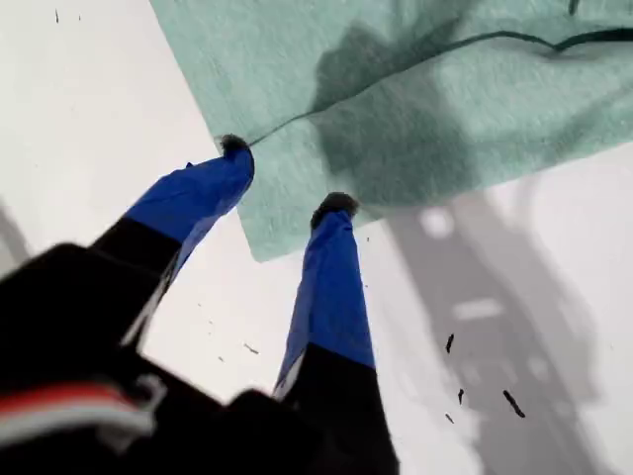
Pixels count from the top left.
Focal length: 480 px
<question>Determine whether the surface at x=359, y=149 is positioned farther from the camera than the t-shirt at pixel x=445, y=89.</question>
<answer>yes</answer>
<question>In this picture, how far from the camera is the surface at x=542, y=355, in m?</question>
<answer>I'd say 0.227 metres.</answer>
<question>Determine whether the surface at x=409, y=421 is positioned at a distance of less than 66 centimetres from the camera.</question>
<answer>yes</answer>
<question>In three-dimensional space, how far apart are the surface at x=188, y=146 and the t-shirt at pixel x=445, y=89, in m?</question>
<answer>Estimated: 0.154 metres.</answer>
